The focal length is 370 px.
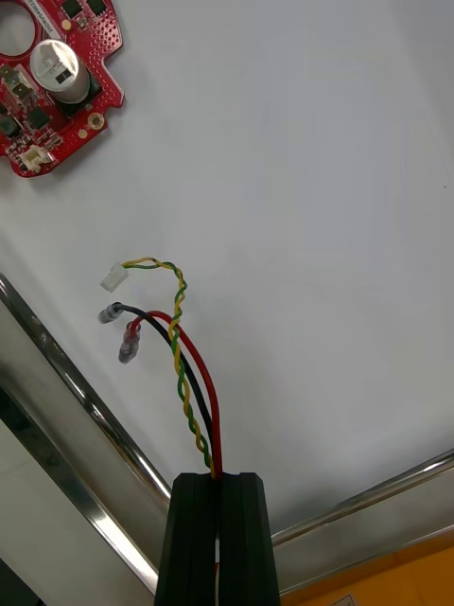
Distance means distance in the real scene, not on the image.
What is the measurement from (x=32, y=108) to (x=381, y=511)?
232mm

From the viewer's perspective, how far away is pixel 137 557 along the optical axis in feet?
0.568

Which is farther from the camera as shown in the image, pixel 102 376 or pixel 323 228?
pixel 102 376

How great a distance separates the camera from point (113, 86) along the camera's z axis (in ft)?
0.455

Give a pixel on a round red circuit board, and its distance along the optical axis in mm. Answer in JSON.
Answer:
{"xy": [51, 71], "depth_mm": 121}

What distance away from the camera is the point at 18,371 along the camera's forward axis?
0.517 ft

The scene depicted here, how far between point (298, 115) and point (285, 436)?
0.470ft

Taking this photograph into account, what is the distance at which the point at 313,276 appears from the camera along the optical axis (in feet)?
0.526

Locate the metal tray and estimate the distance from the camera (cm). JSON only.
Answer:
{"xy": [80, 402], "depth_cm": 17.5}

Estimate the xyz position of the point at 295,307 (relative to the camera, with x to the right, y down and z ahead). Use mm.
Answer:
(34, 2, 165)

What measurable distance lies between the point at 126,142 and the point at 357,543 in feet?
0.677

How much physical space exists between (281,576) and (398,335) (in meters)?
0.131

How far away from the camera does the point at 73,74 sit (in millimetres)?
122

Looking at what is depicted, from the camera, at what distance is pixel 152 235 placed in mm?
158

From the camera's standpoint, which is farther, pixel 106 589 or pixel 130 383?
pixel 106 589

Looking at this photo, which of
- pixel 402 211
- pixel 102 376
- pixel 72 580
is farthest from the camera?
pixel 72 580

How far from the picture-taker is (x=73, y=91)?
12.7 centimetres

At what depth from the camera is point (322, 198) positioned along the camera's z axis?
151 millimetres

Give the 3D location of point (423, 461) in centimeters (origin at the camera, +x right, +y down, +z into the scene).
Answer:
(10.2, 7.9, 18.5)
